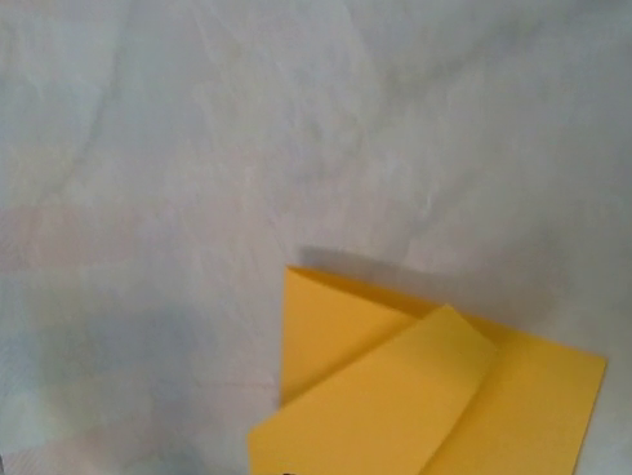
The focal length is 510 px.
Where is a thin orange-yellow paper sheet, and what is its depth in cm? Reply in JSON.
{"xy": [448, 416], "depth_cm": 12.4}
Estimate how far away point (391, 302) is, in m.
0.14
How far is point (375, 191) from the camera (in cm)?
14.0
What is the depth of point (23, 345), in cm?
47.5
